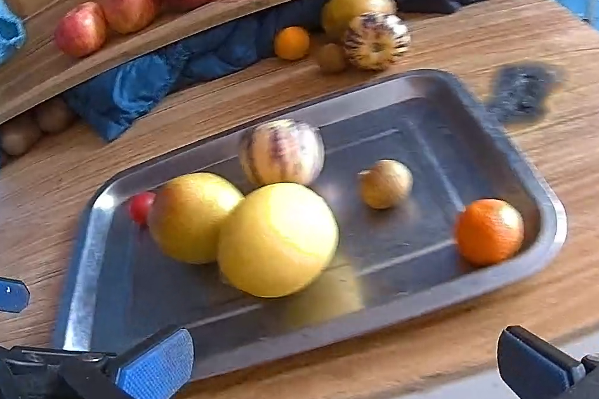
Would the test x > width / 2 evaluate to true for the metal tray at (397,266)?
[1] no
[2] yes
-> [2]
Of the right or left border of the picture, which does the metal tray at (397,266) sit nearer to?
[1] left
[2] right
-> [2]
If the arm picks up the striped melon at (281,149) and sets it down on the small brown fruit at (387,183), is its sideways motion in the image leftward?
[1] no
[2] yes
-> [1]
